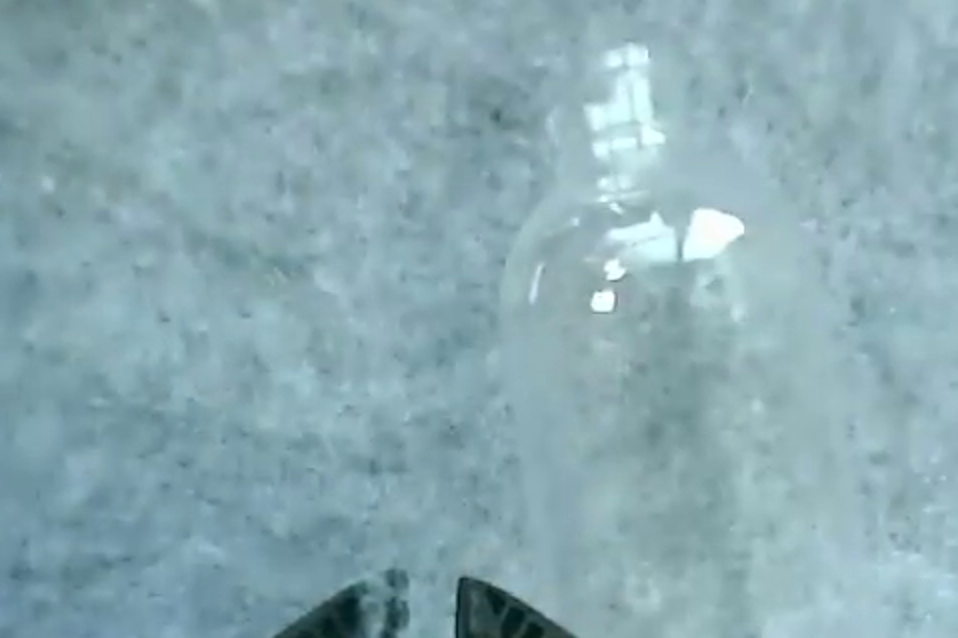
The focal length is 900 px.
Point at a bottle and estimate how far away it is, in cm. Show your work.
Location: (681, 395)
Endpoints: (528, 515), (853, 466)
Size in pixels = √((853 − 528)² + (515 − 466)²) = 329 px
True size ≈ 5.2 cm
Distance from the camera = focal length × true size / size in pixels = 900 × 5.2 / 329 = 14.2 cm
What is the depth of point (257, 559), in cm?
12.9
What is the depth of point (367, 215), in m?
0.137
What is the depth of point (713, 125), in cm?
14.5
